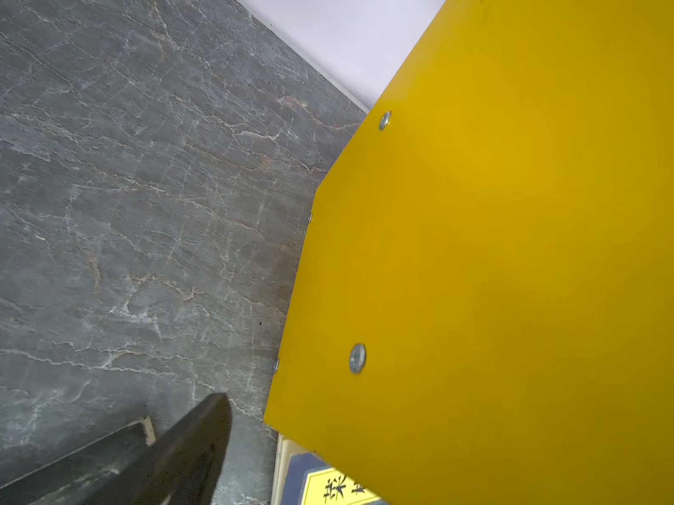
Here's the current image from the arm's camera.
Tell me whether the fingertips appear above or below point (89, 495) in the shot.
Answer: above
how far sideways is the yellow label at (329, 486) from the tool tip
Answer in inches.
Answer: 0.7 left
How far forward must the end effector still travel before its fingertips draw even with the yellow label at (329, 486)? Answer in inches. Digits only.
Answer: 1.6
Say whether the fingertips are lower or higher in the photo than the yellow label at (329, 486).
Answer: higher
